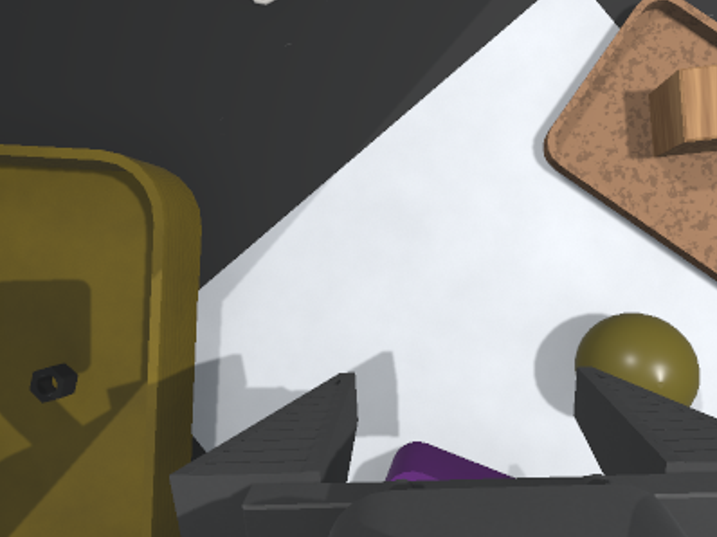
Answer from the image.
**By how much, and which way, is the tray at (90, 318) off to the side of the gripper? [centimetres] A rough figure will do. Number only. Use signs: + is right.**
-21

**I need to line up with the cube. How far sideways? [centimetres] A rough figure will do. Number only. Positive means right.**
+12

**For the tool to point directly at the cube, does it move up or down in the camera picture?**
up

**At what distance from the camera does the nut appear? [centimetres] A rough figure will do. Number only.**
27

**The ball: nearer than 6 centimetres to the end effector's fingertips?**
No

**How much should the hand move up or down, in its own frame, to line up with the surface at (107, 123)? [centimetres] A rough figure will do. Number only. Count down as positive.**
-9

